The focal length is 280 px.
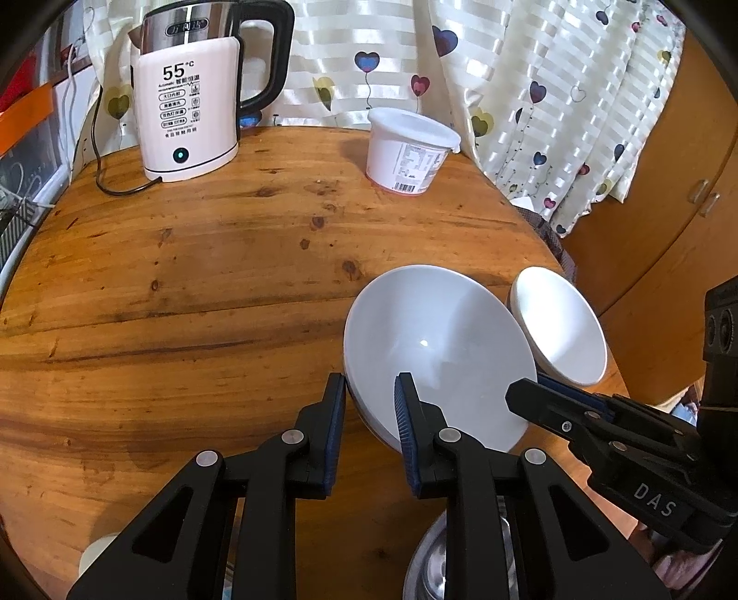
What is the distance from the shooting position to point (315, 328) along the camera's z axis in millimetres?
203

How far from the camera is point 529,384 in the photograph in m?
0.12

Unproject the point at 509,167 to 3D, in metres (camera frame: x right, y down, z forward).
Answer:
(0.420, -0.416, 0.680)

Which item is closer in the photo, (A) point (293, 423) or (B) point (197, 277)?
(A) point (293, 423)

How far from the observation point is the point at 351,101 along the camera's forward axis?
43.7 centimetres

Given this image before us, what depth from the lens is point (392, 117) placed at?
283 millimetres

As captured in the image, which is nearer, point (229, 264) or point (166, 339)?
point (166, 339)

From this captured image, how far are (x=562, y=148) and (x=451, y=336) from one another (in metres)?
0.82

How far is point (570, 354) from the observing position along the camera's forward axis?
209 millimetres

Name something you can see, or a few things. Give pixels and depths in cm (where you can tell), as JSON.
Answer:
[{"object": "electric kettle", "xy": [194, 102], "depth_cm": 20.3}, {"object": "round wooden table", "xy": [208, 277], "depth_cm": 20.5}, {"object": "wooden cabinet", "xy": [669, 208]}, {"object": "white lidded tub", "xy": [408, 153], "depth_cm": 28.0}, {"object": "white bowl", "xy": [438, 351], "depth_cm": 17.6}]

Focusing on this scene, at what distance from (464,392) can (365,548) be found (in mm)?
116

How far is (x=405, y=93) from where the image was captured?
44.0 centimetres

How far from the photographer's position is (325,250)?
250 millimetres

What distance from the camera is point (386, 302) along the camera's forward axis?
0.495 ft

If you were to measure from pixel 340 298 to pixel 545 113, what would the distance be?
2.578 ft

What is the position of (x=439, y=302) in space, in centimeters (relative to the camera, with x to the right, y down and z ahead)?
(4.4, -0.5, 16.9)

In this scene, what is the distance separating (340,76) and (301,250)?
0.40m

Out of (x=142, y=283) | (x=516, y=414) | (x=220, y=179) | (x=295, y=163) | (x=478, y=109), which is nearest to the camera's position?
(x=516, y=414)
